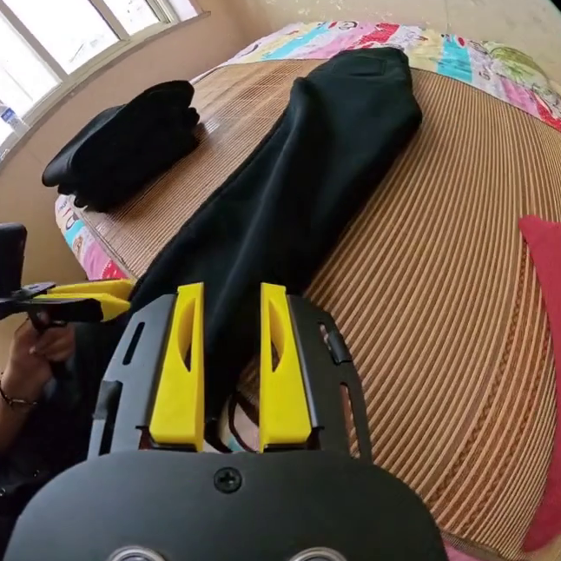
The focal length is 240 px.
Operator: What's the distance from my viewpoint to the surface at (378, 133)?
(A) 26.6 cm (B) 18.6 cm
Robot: (A)
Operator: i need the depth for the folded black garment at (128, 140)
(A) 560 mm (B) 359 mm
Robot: (B)
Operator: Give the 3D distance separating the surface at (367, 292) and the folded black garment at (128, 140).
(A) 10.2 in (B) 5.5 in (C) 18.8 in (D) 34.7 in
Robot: (C)
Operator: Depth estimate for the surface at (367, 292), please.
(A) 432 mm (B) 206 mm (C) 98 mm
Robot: (B)
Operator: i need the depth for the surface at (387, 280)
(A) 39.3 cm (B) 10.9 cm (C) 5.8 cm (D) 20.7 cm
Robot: (D)
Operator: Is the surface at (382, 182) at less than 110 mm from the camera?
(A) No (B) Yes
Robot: (A)
